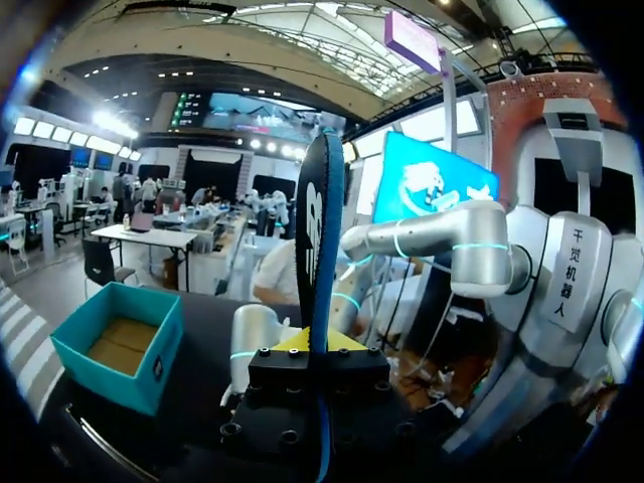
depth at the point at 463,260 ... 32 cm
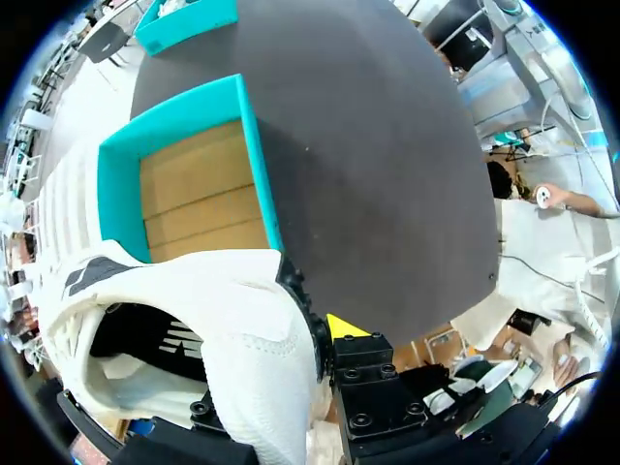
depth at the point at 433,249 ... 42 cm
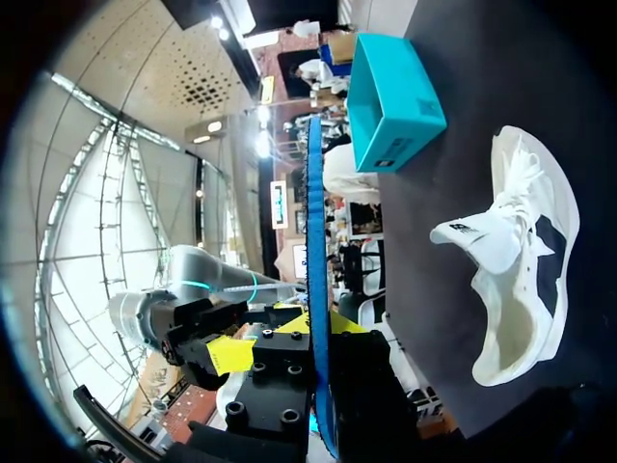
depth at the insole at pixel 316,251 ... 7 cm
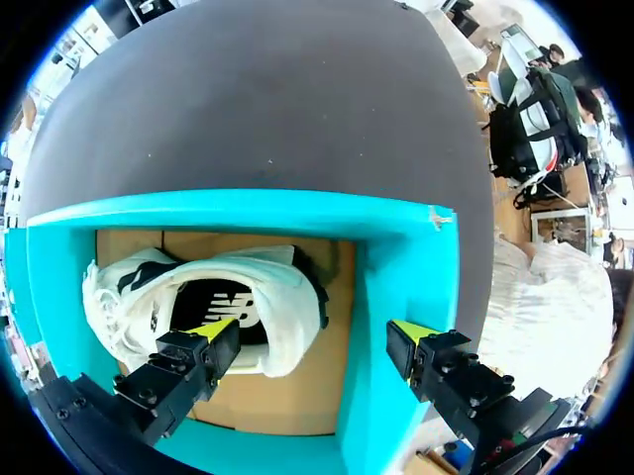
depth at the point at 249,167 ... 20 cm
